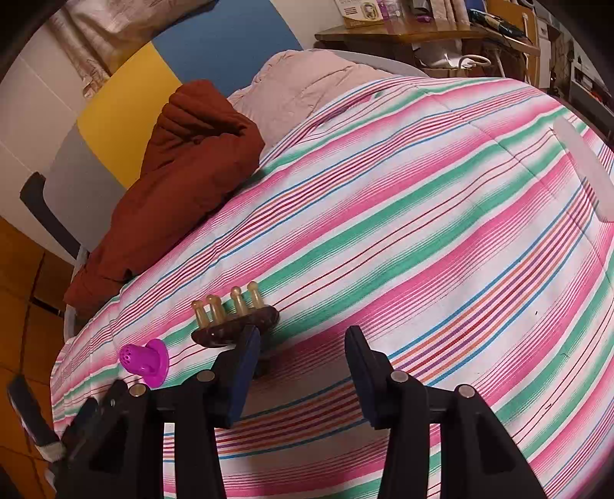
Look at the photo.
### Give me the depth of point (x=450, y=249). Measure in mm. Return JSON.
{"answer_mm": 150}

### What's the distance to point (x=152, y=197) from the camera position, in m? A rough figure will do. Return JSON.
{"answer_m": 0.24}

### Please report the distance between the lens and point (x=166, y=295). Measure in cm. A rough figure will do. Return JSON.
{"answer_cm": 24}

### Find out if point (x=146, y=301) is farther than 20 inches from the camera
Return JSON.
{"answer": false}

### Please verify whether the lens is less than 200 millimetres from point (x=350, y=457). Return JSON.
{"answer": true}

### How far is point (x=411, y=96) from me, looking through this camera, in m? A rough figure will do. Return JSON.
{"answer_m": 0.23}

